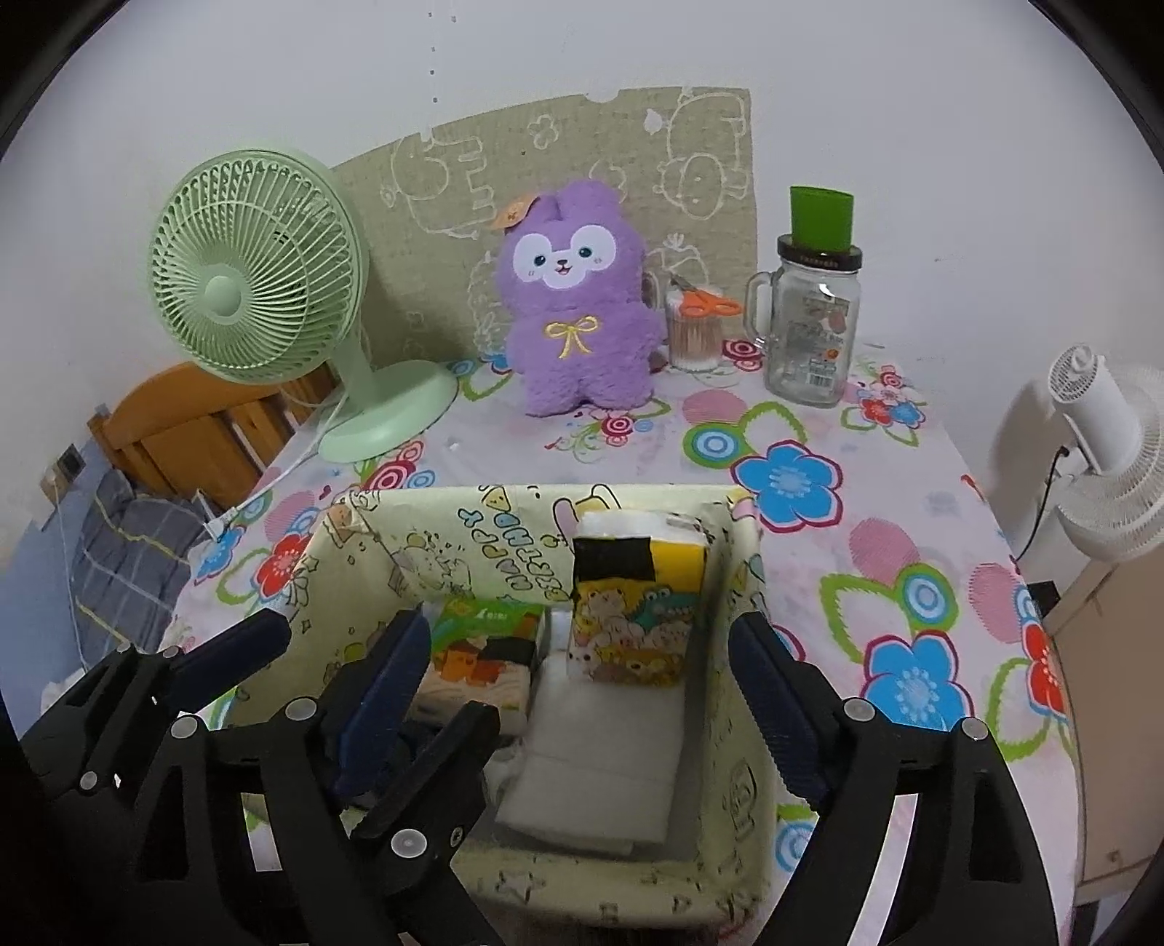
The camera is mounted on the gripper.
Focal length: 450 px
Operator: Would a line sliding down from the top of the photo reach the yellow cartoon tissue pack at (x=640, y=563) before the purple plush?
A: yes B: no
Robot: B
Operator: After setting the jaws for the yellow cartoon tissue pack and then reaching for the purple plush, is the jaw gap too wide or too narrow?
A: too narrow B: too wide
Robot: A
Operator: If a slot were just wide enough for the purple plush to pass through, could the yellow cartoon tissue pack pass through it too?
A: yes B: no
Robot: A
Operator: Reading the picture as a north-up map, is the yellow cartoon tissue pack further north than the purple plush?
A: yes B: no
Robot: B
